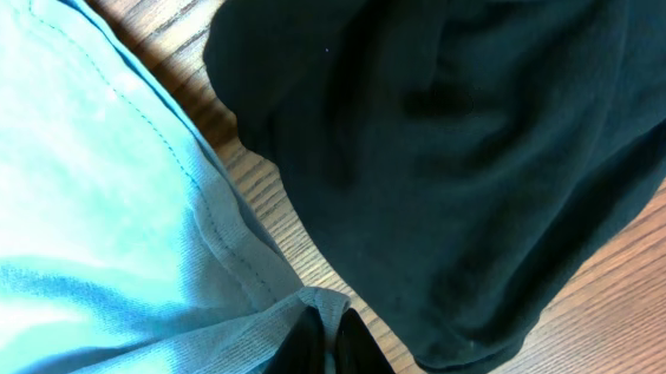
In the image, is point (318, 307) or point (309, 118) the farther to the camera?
point (309, 118)

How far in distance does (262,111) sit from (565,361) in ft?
0.757

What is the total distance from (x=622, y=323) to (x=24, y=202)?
0.979 feet

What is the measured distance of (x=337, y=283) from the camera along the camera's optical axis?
0.182 metres

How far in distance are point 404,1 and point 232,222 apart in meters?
0.097

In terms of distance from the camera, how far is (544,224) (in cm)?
14.8

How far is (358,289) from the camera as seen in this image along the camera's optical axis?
0.175 meters

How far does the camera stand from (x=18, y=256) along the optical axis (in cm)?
14.8

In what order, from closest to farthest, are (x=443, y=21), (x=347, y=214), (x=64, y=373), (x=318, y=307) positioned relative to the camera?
(x=318, y=307), (x=443, y=21), (x=347, y=214), (x=64, y=373)

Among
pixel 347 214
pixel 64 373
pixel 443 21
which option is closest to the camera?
pixel 443 21

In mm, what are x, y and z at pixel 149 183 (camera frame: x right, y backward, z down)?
(-68, -141, -1)

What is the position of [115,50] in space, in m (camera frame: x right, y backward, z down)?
(-0.071, -0.124, -0.045)

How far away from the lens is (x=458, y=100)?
0.425 feet

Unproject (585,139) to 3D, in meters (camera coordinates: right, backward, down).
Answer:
(0.085, -0.129, -0.016)

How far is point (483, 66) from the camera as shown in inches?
5.04

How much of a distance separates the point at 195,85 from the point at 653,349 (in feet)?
0.959

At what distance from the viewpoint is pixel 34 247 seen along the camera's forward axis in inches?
5.78

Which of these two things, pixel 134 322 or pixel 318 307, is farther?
pixel 134 322

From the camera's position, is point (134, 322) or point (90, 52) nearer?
point (90, 52)

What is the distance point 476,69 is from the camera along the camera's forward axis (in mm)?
128

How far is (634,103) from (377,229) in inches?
3.92

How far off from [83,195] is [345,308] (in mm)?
111

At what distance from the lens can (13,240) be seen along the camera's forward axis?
145 mm
